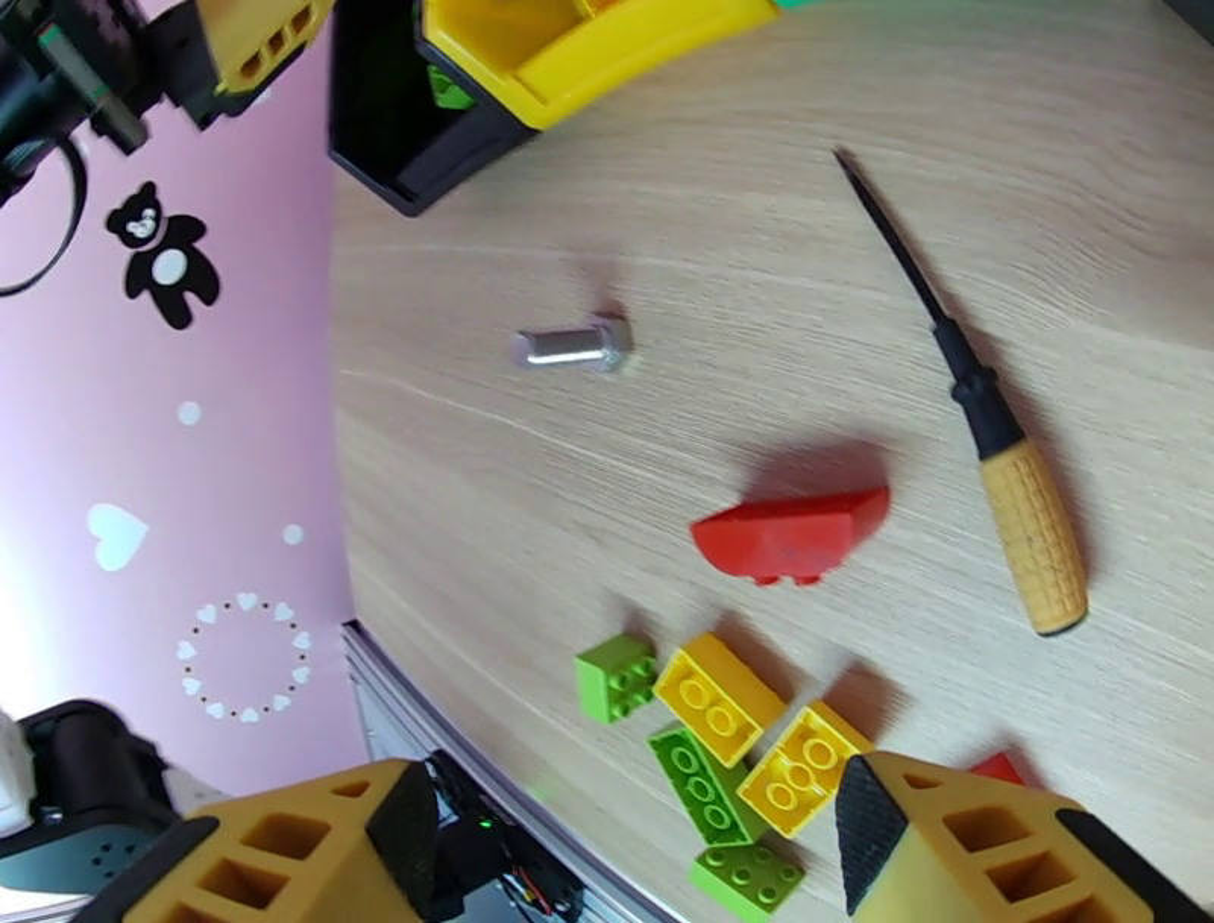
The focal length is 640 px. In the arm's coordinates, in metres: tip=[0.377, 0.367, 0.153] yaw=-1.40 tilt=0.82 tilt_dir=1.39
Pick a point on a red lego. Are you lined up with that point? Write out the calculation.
Red lego: at (773, 539)
Spot straight below the gripper: (943, 559)
Error right in the image ≈ -0.048 m
Error up in the image ≈ 0.005 m
Image right, in the arm's axes = (cos(yaw), sin(yaw)) = (cos(-1.40), sin(-1.40)) = (0.170, -0.985)
Image up, in the arm's axes = (-sin(yaw), cos(yaw)) = (0.985, 0.170)
Move = error right · image right + error up · image up = -0.048 · (0.170, -0.985) + 0.005 · (0.985, 0.170) = (-0.003, 0.048) m
Goal = tip + move = (0.377, 0.367) + (-0.003, 0.048) = (0.374, 0.415) m
Distance to move = √((-0.003)² + 0.048²) = 0.048 m
Lined up (within 0.02 m)? 0.048 ≥ 0.02, so no
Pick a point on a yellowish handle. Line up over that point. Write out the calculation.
Yellowish handle: at (1026, 504)
Spot straight below the gripper: (943, 559)
Error right in the image ≈ 0.028 m
Error up in the image ≈ 0.028 m
Image right, in the arm's axes = (cos(yaw), sin(yaw)) = (cos(-1.40), sin(-1.40)) = (0.170, -0.985)
Image up, in the arm's axes = (-sin(yaw), cos(yaw)) = (0.985, 0.170)
Move = error right · image right + error up · image up = 0.028 · (0.170, -0.985) + 0.028 · (0.985, 0.170) = (0.032, -0.023) m
Goal = tip + move = (0.377, 0.367) + (0.032, -0.023) = (0.409, 0.344) m
Distance to move = √(0.032² + (-0.023)²) = 0.039 m
Lined up already (within 0.02 m)? 0.039 ≥ 0.02, so no
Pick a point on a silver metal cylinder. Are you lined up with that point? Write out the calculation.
Silver metal cylinder: at (597, 348)
Spot straight below the gripper: (943, 559)
Error right in the image ≈ -0.142 m
Error up in the image ≈ 0.063 m
Image right, in the arm's axes = (cos(yaw), sin(yaw)) = (cos(-1.40), sin(-1.40)) = (0.170, -0.985)
Image up, in the arm's axes = (-sin(yaw), cos(yaw)) = (0.985, 0.170)
Move = error right · image right + error up · image up = -0.142 · (0.170, -0.985) + 0.063 · (0.985, 0.170) = (0.038, 0.151) m
Goal = tip + move = (0.377, 0.367) + (0.038, 0.151) = (0.415, 0.518) m
Distance to move = √(0.038² + 0.151²) = 0.156 m
Lined up (within 0.02 m)? 0.156 ≥ 0.02, so no
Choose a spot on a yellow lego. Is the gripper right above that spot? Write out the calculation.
Yellow lego: at (794, 781)
Spot straight below the gripper: (943, 559)
Error right in the image ≈ -0.037 m
Error up in the image ≈ -0.095 m
Image right, in the arm's axes = (cos(yaw), sin(yaw)) = (cos(-1.40), sin(-1.40)) = (0.170, -0.985)
Image up, in the arm's axes = (-sin(yaw), cos(yaw)) = (0.985, 0.170)
Move = error right · image right + error up · image up = -0.037 · (0.170, -0.985) + (-0.095) · (0.985, 0.170) = (-0.100, 0.020) m
Goal = tip + move = (0.377, 0.367) + (-0.100, 0.020) = (0.277, 0.387) m
Distance to move = √((-0.100)² + 0.020²) = 0.102 m
Lined up (within 0.02 m)? 0.102 ≥ 0.02, so no
